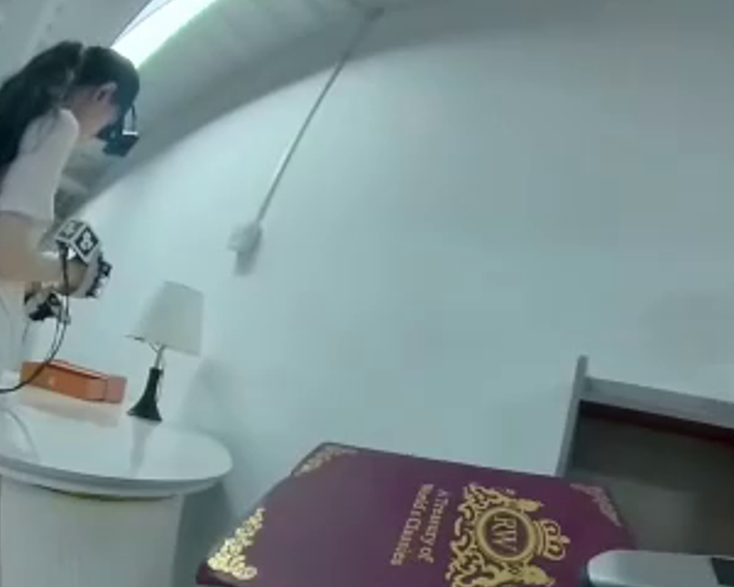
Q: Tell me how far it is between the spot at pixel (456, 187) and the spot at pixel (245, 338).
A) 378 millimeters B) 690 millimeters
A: B)
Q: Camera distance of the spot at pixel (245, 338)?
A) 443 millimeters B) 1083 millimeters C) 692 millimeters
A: B)
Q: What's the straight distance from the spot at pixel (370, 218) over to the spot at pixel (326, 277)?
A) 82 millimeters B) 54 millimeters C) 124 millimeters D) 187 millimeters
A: D)
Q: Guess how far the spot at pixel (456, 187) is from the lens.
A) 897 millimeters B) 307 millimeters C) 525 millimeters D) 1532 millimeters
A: A)
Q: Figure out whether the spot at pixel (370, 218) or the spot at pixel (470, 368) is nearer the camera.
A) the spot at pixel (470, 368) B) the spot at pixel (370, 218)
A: A)
